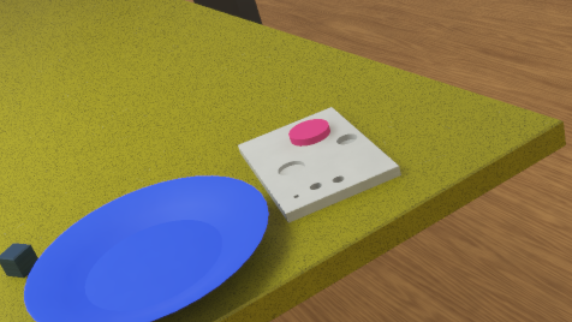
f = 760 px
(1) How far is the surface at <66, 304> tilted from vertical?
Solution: 67 deg
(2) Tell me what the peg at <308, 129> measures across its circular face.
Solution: 4.5 centimeters
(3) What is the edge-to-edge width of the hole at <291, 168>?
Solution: 2.8 centimeters
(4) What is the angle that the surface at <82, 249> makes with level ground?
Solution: 24 deg
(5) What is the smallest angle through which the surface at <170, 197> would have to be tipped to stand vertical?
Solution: 64 deg
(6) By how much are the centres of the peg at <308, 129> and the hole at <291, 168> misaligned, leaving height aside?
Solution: 6.7 centimeters
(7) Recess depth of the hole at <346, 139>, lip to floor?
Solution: 0.7 centimeters
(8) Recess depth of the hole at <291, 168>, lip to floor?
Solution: 0.5 centimeters
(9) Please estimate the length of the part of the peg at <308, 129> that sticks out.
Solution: 0.8 centimeters
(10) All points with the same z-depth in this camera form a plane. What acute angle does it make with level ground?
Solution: 63 deg
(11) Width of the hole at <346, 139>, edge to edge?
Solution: 2.2 centimeters
